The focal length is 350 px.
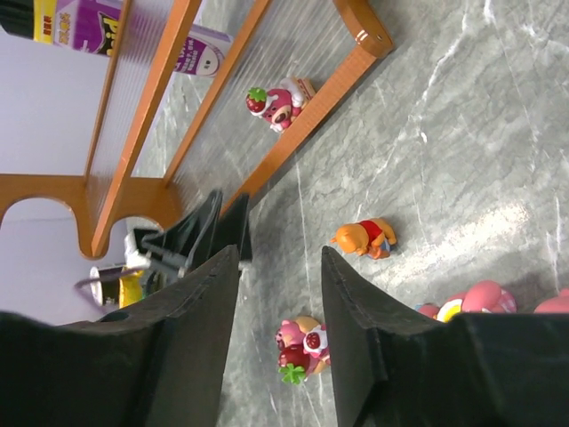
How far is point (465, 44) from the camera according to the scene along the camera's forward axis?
0.246 meters

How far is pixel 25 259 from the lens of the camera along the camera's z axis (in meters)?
0.848

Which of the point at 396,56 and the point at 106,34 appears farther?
the point at 106,34

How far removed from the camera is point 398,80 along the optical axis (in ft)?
0.949

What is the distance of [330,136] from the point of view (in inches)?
13.89

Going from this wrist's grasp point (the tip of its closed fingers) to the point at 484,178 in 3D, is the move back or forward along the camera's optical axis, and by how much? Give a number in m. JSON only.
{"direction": "forward", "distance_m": 0.091}

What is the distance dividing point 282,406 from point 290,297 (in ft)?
0.469

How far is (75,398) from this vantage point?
0.045 metres

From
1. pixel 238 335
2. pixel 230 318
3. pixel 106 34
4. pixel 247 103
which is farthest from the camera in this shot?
pixel 238 335

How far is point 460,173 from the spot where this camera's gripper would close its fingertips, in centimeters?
17.1

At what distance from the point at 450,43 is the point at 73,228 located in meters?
1.008

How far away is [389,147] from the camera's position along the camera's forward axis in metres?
0.299

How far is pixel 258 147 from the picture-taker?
0.451 meters

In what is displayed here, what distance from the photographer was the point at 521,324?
0.033 meters

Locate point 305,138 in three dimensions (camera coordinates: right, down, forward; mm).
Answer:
(15, -80, 381)

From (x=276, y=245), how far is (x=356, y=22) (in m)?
0.256

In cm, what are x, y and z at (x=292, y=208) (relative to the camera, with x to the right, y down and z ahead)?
(0.1, -0.4, 40.4)

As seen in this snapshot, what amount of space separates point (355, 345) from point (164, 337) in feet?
0.123

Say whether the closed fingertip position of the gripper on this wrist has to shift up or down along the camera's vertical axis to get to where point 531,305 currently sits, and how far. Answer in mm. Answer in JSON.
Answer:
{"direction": "down", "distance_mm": 41}

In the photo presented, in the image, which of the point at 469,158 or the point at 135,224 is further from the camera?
the point at 135,224

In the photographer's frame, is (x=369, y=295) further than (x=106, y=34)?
No

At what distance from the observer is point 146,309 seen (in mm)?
81

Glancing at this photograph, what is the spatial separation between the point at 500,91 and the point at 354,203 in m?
0.148

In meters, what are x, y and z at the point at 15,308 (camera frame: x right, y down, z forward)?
(-0.632, 0.221, 0.790)

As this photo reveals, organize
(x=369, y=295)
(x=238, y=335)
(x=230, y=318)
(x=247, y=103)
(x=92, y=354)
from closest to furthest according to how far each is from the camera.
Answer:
(x=92, y=354) < (x=369, y=295) < (x=230, y=318) < (x=247, y=103) < (x=238, y=335)

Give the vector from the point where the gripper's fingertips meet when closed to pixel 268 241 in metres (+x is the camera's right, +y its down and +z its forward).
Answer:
(-0.024, 0.019, 0.295)

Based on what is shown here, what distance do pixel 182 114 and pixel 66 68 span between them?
0.194 meters
